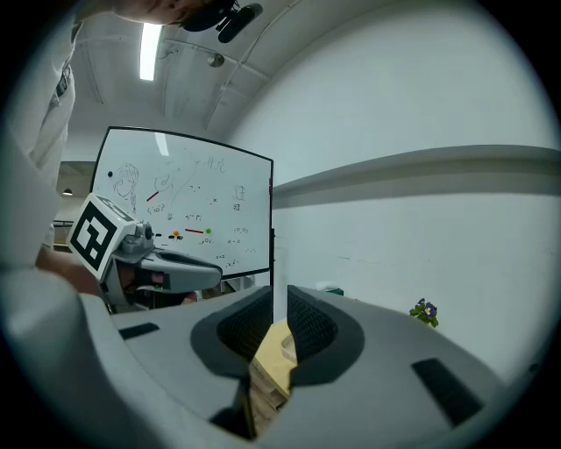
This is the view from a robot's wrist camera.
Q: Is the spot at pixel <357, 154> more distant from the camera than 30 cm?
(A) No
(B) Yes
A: B
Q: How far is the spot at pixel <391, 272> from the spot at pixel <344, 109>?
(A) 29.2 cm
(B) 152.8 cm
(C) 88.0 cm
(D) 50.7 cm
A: C
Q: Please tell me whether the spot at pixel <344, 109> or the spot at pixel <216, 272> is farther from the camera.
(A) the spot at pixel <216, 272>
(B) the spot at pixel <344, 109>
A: B
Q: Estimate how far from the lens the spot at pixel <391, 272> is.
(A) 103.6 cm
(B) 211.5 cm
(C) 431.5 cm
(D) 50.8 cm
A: D
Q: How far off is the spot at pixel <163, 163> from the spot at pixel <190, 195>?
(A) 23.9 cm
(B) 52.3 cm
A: A
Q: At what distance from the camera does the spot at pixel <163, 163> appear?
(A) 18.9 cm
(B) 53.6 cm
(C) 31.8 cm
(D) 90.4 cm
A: B
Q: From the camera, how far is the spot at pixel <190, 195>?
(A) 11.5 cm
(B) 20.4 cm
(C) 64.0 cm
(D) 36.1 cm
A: C
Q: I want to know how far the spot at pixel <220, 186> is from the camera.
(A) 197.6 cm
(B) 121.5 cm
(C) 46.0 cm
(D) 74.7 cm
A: D
